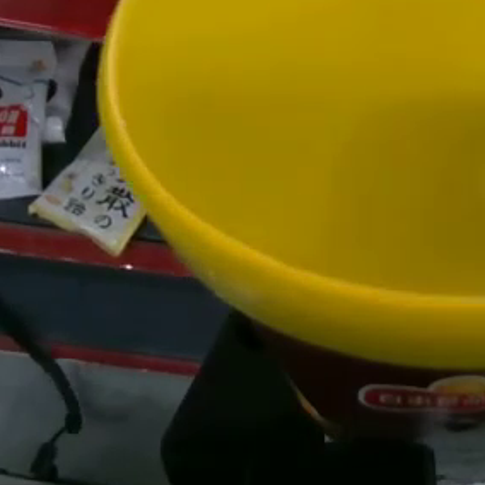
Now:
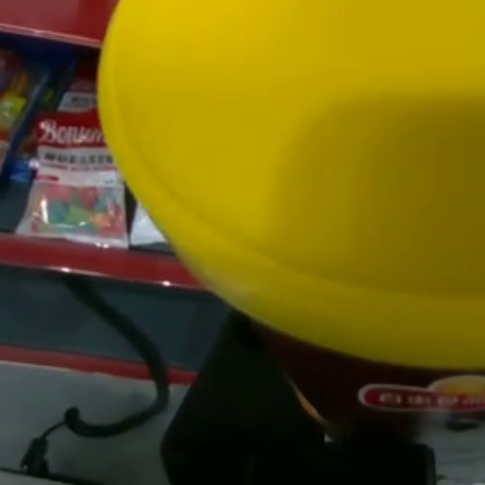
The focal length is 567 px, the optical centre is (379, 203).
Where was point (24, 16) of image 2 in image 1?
out of view
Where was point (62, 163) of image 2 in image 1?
out of view
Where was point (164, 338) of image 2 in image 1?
[28, 311]
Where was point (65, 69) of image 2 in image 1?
out of view
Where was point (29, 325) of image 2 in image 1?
out of view
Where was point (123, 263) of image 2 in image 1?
out of view
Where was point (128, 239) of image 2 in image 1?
out of view
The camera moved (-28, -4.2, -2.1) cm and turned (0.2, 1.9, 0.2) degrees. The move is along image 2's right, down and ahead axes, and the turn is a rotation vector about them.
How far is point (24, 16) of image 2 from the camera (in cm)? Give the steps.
In image 1: out of view, so can't triangulate
Depth ≈ 32.9 cm
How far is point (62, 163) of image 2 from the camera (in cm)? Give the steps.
In image 1: out of view, so can't triangulate
Depth ≈ 67.9 cm
